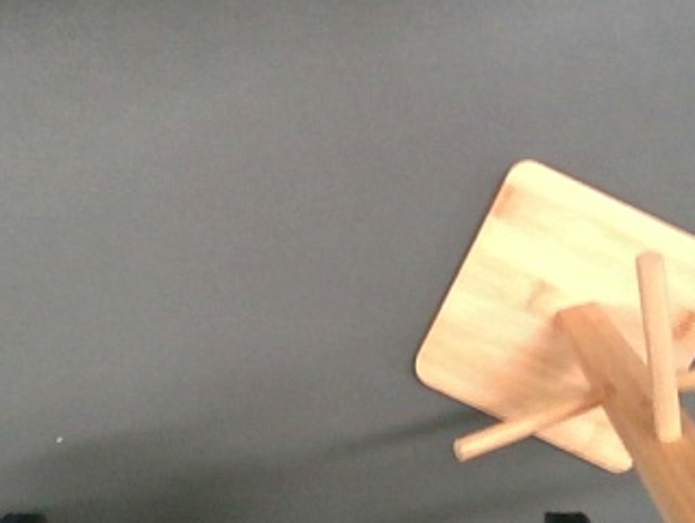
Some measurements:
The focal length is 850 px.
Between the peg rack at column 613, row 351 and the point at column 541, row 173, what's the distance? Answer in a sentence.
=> Between the peg rack at column 613, row 351 and the point at column 541, row 173, the distance is 14.1 centimetres.
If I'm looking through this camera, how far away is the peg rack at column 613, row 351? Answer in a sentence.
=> The distance between the lens and the peg rack at column 613, row 351 is 44.1 centimetres.
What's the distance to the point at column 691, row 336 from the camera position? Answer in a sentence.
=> By my estimate, the point at column 691, row 336 is 54.3 centimetres from the camera.
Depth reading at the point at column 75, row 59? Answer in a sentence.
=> The point at column 75, row 59 lies at roughly 55.6 centimetres from the camera.
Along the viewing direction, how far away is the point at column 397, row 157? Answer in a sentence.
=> Looking through the camera, the point at column 397, row 157 is about 55.0 centimetres away.
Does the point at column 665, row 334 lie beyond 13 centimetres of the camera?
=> Yes.
